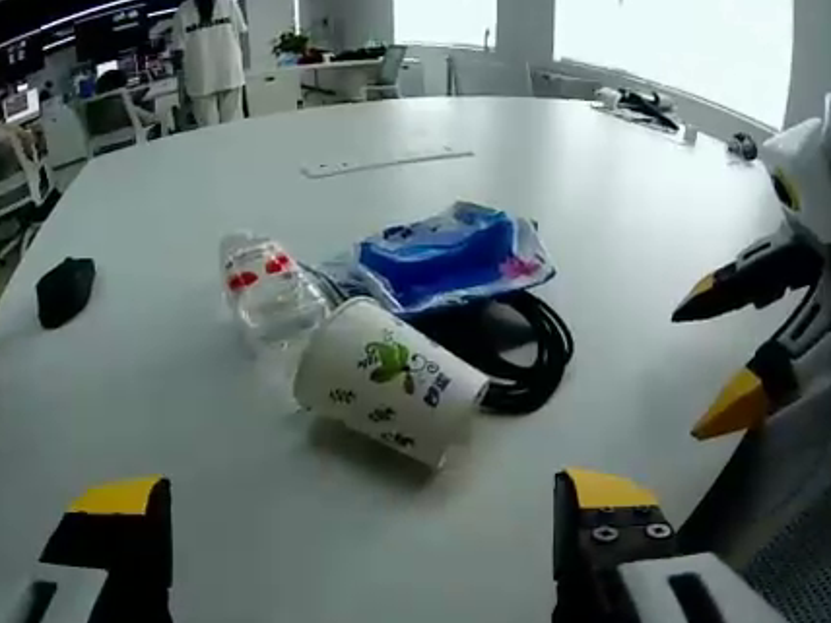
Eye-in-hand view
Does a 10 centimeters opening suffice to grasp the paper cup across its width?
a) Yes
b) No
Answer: a
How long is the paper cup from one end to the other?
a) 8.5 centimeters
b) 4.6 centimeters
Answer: a
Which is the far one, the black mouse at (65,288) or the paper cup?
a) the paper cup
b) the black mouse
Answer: b
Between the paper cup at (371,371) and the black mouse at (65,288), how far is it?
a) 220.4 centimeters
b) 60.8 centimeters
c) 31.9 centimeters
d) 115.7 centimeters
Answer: c
